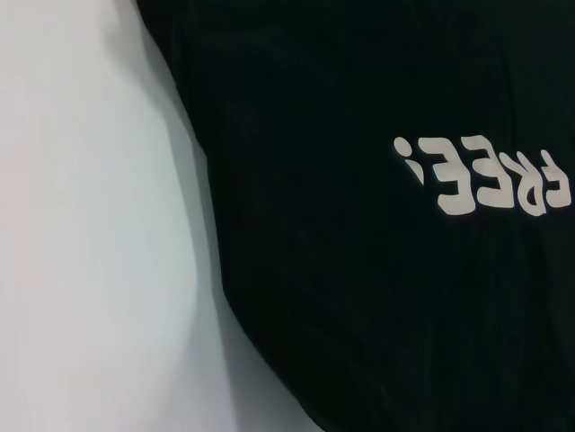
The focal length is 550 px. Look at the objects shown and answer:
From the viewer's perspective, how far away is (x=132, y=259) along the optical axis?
21.9cm

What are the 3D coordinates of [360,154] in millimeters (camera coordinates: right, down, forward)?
(44, -36, 304)

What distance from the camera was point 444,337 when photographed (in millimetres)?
285

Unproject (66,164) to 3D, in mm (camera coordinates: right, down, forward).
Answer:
(-86, -22, 220)

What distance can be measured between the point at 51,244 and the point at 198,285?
59 millimetres

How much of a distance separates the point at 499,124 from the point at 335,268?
21.4 cm

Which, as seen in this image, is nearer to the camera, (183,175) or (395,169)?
(183,175)

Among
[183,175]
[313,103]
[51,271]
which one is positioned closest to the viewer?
[51,271]

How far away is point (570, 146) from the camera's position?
0.440 meters

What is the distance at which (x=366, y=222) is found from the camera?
28.2 centimetres

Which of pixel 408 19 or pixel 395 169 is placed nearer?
pixel 395 169

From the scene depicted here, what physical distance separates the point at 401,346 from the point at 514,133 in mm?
221

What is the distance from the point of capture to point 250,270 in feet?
0.764

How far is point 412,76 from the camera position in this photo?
0.367 meters

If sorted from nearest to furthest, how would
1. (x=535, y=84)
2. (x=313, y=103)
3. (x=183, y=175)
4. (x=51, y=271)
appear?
(x=51, y=271) < (x=183, y=175) < (x=313, y=103) < (x=535, y=84)

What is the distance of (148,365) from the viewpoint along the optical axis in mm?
206

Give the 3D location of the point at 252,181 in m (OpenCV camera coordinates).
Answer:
(-0.013, -0.017, 0.249)

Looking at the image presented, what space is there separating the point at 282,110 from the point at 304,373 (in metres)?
0.132

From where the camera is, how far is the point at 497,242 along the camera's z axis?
1.118 feet

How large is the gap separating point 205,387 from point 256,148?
0.362 ft

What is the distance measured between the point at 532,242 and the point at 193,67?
0.245m

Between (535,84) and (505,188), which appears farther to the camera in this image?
(535,84)

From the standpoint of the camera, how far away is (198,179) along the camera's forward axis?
25.0 centimetres
